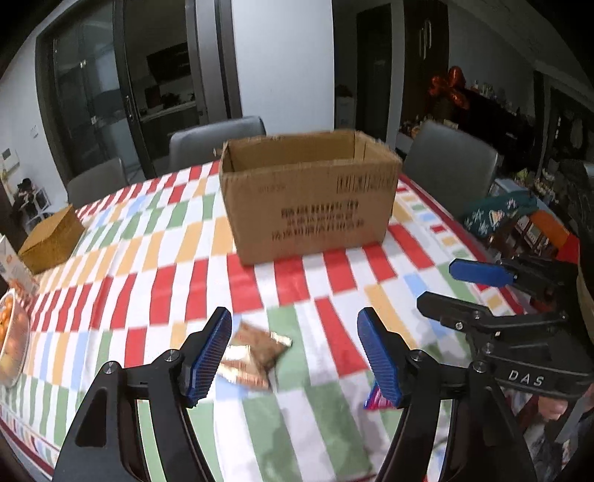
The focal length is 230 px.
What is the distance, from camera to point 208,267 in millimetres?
342

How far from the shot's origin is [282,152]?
36.1 centimetres

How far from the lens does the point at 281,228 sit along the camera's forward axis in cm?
29.6

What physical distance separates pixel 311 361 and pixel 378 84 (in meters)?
3.261

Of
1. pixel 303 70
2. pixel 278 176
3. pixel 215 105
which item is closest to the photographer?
pixel 278 176

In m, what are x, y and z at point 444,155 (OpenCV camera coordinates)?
(0.554, -0.358, 0.655)

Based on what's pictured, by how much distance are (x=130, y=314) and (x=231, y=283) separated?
0.575ft

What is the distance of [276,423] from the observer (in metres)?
0.185

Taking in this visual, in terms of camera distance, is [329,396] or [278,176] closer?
[329,396]

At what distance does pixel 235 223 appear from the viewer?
27.6 cm

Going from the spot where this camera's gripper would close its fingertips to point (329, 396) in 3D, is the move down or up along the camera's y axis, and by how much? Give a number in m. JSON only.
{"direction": "down", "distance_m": 0.117}

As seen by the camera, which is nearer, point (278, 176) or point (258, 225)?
point (278, 176)

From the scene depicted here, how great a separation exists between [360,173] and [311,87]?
4.210 feet

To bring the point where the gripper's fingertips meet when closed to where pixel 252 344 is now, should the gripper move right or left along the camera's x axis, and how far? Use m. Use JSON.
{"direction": "left", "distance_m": 0.042}

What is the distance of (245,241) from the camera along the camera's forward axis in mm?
301

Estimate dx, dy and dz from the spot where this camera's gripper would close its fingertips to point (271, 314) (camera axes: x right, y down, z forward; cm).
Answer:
(-2.8, 4.5, 15.0)

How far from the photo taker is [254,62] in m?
0.964

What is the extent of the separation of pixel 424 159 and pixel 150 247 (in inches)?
36.80

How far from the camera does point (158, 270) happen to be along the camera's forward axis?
1.121ft

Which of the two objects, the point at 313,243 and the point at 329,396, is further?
the point at 313,243

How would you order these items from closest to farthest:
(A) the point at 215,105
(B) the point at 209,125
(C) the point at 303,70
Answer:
(B) the point at 209,125 → (C) the point at 303,70 → (A) the point at 215,105

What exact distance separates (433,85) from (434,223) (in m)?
2.479

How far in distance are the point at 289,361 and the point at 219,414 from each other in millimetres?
102

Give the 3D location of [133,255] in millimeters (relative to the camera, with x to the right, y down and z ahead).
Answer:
(-318, 7, 371)

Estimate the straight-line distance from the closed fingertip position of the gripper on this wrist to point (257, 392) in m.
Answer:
0.146

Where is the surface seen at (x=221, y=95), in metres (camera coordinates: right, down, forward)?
(-0.460, -0.999, 1.145)

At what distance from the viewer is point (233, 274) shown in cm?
33.0
